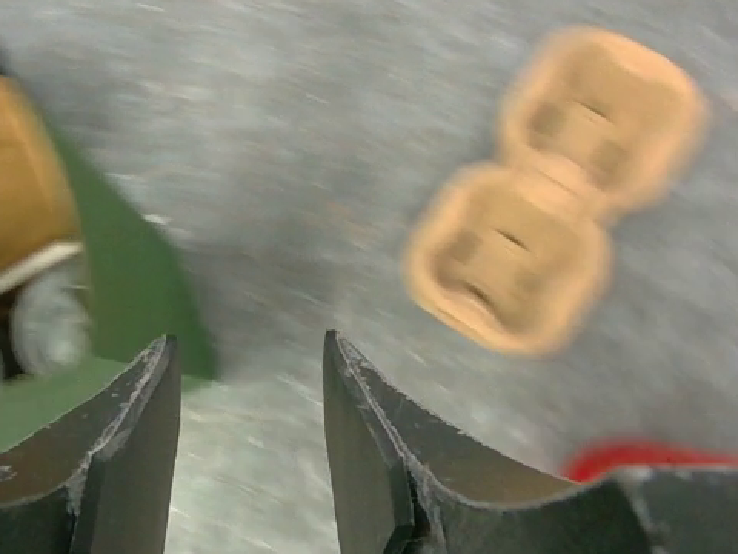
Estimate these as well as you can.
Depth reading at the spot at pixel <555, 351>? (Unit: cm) Approximately 49.4 cm.
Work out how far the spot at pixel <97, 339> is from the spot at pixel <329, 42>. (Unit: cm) Approximately 37.2 cm.
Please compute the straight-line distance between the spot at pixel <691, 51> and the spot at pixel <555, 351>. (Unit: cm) Approximately 24.9 cm.
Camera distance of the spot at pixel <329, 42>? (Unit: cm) Approximately 52.4 cm.
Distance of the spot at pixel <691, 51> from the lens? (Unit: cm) Approximately 53.8 cm.
